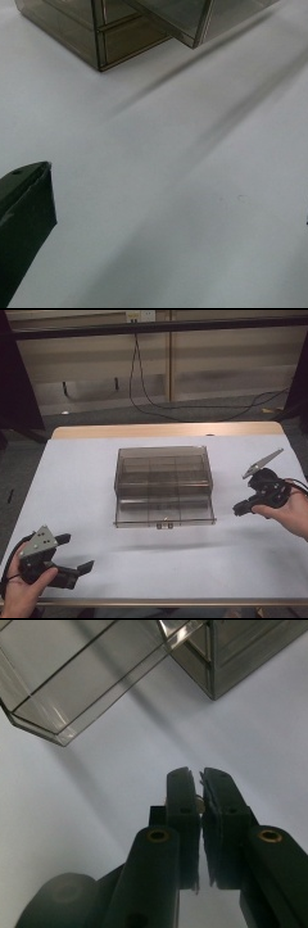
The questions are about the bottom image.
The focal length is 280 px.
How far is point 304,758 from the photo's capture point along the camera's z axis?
16.1 centimetres

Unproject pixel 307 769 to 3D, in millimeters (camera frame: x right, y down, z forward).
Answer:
(91, -3, 159)

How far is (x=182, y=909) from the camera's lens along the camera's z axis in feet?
0.526

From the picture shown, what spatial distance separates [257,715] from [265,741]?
0.058 ft

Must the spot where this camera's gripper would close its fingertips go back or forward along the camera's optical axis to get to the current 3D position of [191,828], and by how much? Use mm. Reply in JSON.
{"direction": "back", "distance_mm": 35}

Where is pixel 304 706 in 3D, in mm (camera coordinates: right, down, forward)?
(93, -42, 166)

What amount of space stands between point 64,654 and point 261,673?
146mm

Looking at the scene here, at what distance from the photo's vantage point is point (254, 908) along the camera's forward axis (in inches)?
2.64

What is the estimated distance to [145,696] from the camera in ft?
0.637

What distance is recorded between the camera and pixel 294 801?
157 mm

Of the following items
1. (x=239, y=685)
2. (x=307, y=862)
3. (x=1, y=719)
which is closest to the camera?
(x=307, y=862)

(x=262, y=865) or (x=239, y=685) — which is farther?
(x=239, y=685)

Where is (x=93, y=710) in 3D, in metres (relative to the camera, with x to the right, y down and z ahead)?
(-0.027, -0.028, 0.125)

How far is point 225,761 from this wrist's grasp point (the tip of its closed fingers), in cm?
6.8

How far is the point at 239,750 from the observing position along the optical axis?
17.1 cm

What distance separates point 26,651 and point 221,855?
228 millimetres

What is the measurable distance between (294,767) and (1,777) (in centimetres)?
20.0

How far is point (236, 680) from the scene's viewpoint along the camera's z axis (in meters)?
0.174

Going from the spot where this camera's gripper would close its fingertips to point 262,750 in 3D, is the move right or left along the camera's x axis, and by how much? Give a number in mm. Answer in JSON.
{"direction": "right", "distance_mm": 51}

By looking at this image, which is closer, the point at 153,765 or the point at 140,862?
the point at 140,862

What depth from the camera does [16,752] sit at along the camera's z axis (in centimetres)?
21.0

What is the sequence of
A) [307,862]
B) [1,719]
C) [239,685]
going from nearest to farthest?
[307,862] → [239,685] → [1,719]

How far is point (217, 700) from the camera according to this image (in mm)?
181

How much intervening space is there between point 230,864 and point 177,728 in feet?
0.396

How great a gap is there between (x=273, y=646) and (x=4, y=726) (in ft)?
0.648

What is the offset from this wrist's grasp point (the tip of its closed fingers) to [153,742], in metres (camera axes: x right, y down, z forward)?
(-0.016, -0.027, 0.074)

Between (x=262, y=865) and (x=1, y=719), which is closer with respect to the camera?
(x=262, y=865)
